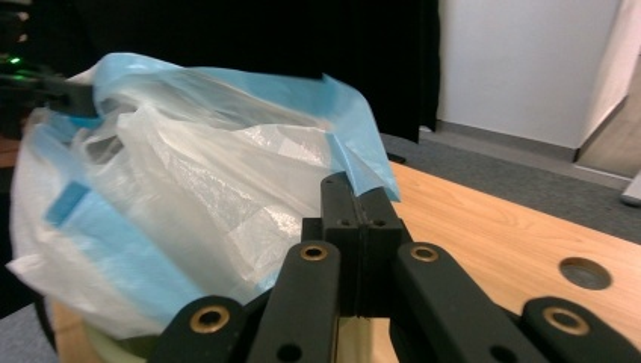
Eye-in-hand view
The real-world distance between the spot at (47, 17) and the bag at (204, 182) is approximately 110.1cm.
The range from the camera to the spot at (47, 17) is 90.4cm.
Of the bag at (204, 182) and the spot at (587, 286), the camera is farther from the spot at (587, 286).
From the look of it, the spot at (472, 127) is 183.7cm from the camera.
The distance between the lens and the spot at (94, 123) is 23.8cm.
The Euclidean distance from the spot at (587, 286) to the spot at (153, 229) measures 45.0cm.
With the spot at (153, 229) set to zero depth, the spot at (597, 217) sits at 108.3cm.
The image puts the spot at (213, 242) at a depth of 17.0cm.
